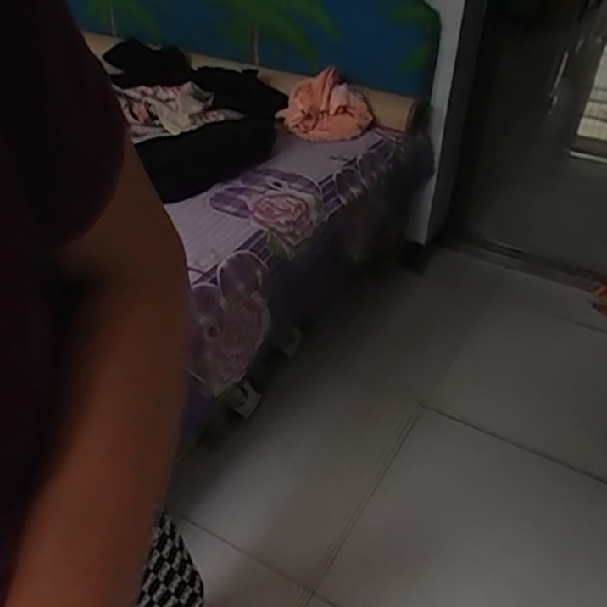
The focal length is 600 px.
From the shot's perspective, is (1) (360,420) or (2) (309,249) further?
(1) (360,420)

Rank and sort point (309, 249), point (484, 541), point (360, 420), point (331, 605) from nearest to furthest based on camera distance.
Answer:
point (331, 605), point (309, 249), point (484, 541), point (360, 420)

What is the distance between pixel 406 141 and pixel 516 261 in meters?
0.823

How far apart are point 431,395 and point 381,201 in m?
0.595

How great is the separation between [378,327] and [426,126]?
630 mm

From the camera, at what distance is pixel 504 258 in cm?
232.4

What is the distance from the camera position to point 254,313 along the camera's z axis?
1191mm

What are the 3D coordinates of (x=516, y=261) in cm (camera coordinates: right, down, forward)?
(81.7, -16.1, 231.0)

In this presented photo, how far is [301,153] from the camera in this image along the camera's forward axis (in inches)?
65.15

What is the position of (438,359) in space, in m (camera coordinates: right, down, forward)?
(0.407, 0.167, 1.814)

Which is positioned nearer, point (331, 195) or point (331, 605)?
point (331, 605)

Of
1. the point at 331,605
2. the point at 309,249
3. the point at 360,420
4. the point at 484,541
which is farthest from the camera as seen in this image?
the point at 360,420

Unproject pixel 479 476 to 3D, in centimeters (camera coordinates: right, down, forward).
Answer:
(45.6, 44.9, 156.3)

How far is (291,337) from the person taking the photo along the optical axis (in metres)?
1.734

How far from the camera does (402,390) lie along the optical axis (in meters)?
1.718

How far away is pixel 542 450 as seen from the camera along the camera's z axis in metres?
1.629

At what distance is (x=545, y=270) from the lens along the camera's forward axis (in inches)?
88.33

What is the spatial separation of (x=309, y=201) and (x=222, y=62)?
80.7 cm

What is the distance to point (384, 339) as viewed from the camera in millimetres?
1767

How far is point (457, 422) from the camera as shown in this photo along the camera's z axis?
1600 millimetres

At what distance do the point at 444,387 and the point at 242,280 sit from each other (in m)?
0.864

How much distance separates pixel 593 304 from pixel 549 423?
68.8 cm
